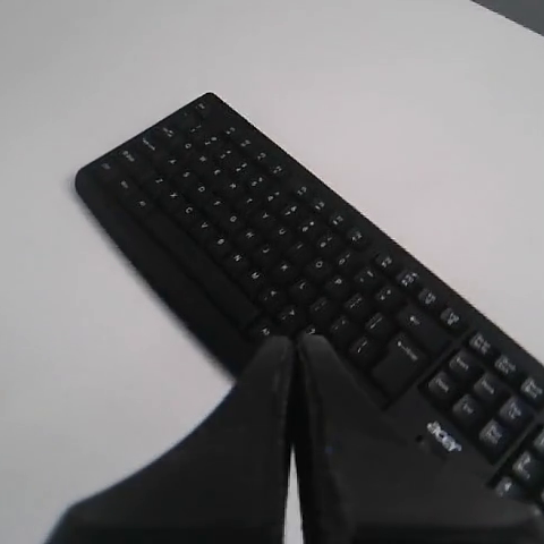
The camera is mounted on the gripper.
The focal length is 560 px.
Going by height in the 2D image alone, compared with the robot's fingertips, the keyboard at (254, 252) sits higher.
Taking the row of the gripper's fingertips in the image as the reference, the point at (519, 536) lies below it.
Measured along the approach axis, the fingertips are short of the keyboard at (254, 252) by 26.6 cm.
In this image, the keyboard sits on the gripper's left.
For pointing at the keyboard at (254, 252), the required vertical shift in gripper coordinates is down.
